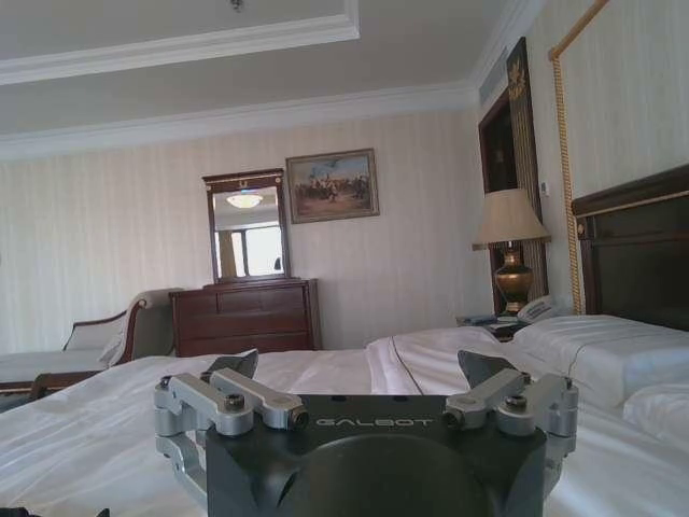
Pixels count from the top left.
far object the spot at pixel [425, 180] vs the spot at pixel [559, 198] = the spot at pixel [425, 180]
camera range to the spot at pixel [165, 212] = 3.87 m
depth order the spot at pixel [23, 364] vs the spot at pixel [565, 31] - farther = the spot at pixel [23, 364]
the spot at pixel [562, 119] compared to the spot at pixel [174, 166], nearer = the spot at pixel [562, 119]
